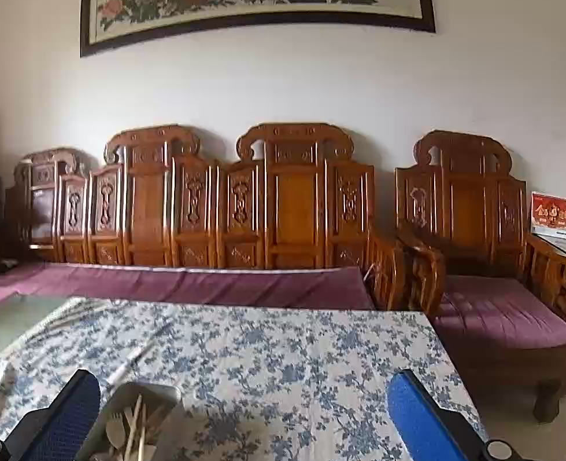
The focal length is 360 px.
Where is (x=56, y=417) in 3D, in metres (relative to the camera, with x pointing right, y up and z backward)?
(-0.061, -0.049, -0.072)

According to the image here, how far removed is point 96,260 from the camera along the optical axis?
167.2 cm

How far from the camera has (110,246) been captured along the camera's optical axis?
5.466ft

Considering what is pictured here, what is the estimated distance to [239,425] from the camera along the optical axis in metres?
0.528

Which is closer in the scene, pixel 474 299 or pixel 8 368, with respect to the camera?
pixel 8 368

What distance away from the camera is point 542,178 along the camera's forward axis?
1.487 m

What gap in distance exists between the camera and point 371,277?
1.407 meters

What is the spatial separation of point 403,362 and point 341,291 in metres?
0.621

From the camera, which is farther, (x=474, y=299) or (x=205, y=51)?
(x=205, y=51)

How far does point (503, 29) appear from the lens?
137.0 centimetres

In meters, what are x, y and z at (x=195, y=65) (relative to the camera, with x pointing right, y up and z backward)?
(-0.401, 0.817, -1.580)

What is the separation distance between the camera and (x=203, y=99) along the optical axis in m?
1.615

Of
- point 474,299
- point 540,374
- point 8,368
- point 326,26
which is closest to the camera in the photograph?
point 8,368

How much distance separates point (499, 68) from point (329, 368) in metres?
1.671

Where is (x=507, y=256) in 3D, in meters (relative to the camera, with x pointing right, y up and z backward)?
(1.093, -0.089, -1.476)

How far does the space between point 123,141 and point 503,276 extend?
1.979 metres

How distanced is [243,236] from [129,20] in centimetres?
130.3

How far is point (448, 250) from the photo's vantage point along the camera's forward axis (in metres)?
1.518

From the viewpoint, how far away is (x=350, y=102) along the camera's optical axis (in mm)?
1561

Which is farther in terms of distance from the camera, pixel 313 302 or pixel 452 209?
pixel 452 209

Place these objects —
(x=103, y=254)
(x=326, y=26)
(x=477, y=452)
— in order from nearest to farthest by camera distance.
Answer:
(x=477, y=452)
(x=326, y=26)
(x=103, y=254)

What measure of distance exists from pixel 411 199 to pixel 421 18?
899 mm

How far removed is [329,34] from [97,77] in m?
1.210
